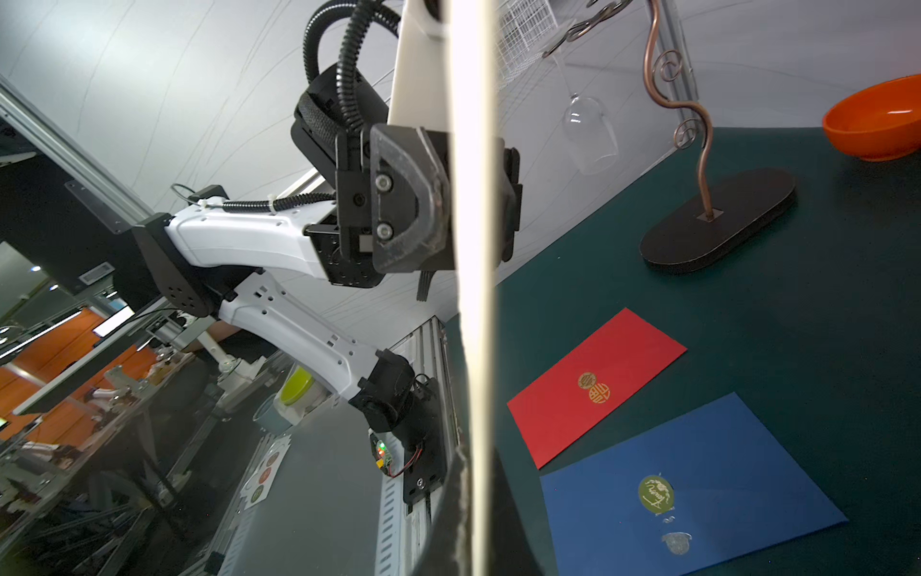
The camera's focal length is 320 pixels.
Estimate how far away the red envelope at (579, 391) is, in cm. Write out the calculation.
Real span ≈ 21.7 cm
Endpoints: (523, 437), (656, 329)
Span in the image = √((656 - 523)² + (437 - 329)²) = 171 px
Distance = focal length · real span / span in the image = 320 · 21.7 / 171 = 40.6 cm
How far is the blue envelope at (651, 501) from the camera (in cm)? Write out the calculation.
Real span ≈ 21.5 cm
Endpoints: (552, 534), (791, 457)
Span in the image = √((791 - 552)² + (534 - 457)²) = 251 px
Distance = focal length · real span / span in the image = 320 · 21.5 / 251 = 27.4 cm
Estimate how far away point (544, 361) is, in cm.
49.2
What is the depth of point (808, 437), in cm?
26.8
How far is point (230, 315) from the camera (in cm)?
38.3
